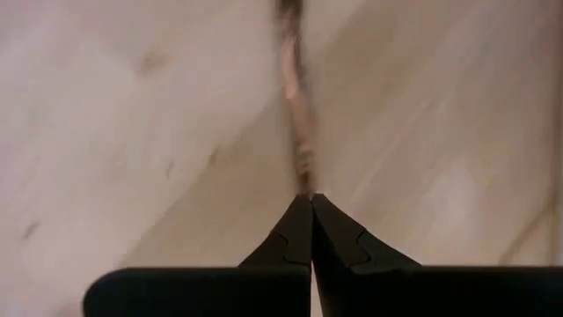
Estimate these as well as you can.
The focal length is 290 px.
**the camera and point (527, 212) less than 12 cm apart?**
no

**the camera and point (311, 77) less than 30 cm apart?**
yes

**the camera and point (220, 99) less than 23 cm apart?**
yes

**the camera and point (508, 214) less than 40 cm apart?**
yes

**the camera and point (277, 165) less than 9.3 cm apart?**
no

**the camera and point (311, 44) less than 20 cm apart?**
yes

